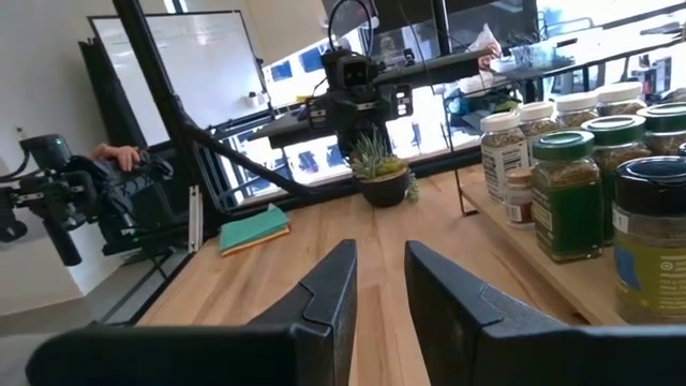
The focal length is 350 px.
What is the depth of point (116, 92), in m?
2.17
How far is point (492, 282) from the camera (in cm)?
37.2
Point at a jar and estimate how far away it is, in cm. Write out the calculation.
Pixel: (579, 182)
Edges: (563, 131), (568, 261)
Size in the image = √((568 - 563)² + (261 - 131)²) = 130 px
True size ≈ 11.3 cm
Depth = focal length × true size / size in the image = 350 × 11.3 / 130 = 30.4 cm
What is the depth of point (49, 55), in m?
2.12
